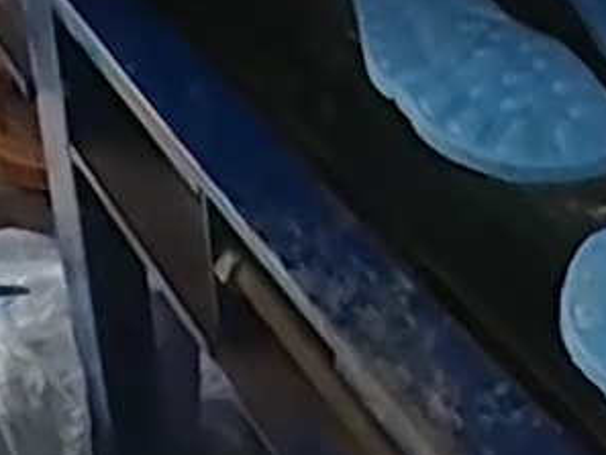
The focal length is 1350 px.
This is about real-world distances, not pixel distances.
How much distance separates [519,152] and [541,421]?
0.483ft

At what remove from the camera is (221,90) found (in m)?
0.597

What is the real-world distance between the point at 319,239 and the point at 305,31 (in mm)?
175

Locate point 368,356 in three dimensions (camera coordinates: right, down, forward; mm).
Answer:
(21, 42, 436)

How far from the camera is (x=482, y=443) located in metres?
0.402

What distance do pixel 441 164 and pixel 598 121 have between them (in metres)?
0.065

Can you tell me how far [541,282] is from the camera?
0.467 meters

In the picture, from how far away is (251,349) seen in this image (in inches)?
22.20

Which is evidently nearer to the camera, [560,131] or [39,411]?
[560,131]

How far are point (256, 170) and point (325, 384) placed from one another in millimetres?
91

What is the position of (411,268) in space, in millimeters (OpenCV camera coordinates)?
(38, 15, 480)

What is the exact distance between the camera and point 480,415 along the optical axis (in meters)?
0.412

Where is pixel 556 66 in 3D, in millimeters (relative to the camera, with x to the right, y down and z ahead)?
(108, -69, 575)

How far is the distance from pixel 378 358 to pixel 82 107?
329 mm

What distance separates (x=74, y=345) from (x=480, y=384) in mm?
486

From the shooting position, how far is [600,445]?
0.400 meters

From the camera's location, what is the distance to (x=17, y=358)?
869 mm

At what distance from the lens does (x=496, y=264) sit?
1.569 feet

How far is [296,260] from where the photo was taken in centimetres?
47.6
